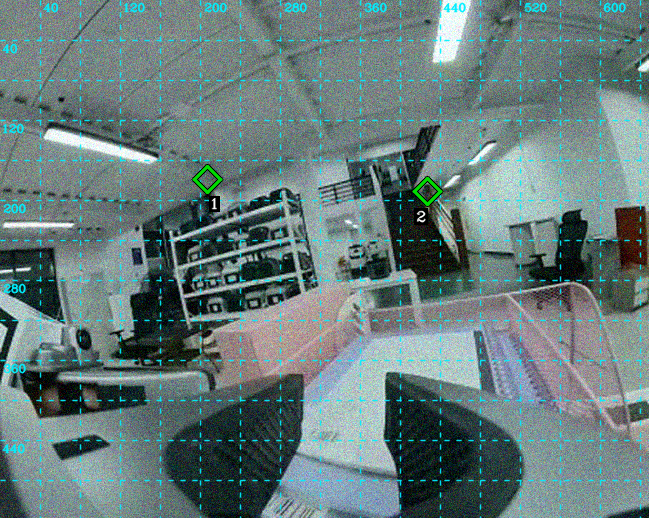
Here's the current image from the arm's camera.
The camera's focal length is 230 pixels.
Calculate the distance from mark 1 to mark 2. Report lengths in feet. 13.7 ft
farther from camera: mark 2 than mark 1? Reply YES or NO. YES
